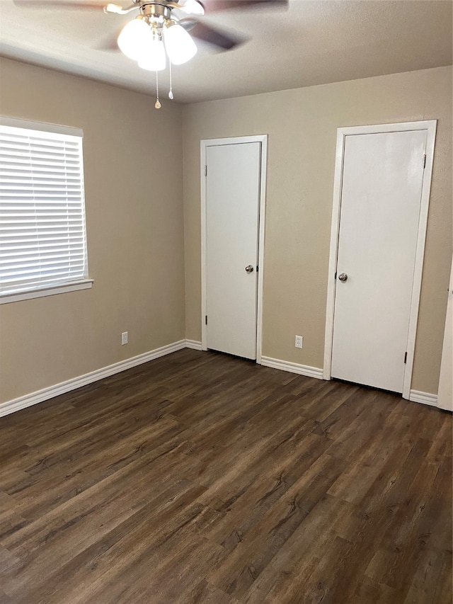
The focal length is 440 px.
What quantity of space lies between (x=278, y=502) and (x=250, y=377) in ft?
5.73

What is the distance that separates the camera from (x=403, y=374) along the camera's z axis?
358cm

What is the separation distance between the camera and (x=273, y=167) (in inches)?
155

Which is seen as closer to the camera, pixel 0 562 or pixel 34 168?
pixel 0 562

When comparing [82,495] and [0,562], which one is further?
[82,495]

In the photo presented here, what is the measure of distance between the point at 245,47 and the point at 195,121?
5.90 feet

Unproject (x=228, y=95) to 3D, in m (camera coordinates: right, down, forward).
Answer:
(0.02, -1.85, 3.96)

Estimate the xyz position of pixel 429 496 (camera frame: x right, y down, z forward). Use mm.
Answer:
(1106, 1058, 2404)

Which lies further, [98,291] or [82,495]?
[98,291]

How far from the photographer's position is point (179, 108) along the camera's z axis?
438 cm

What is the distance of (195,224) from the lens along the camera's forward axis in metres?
4.56

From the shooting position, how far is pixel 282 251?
13.2 feet

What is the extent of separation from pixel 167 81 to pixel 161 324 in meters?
2.25

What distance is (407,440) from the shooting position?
297cm

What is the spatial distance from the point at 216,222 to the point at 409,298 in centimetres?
194

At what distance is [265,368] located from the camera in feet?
14.0

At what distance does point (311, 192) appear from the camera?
12.4ft

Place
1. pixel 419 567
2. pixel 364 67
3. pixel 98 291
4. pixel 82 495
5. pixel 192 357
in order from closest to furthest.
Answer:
pixel 419 567
pixel 82 495
pixel 364 67
pixel 98 291
pixel 192 357

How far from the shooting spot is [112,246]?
391 centimetres

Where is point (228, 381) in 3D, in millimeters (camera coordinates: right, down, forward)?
(16, 709, 3959)

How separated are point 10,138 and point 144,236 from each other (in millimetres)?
1430

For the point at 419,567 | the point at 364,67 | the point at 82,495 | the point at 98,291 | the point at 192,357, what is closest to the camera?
the point at 419,567

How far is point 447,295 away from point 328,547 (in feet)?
6.81
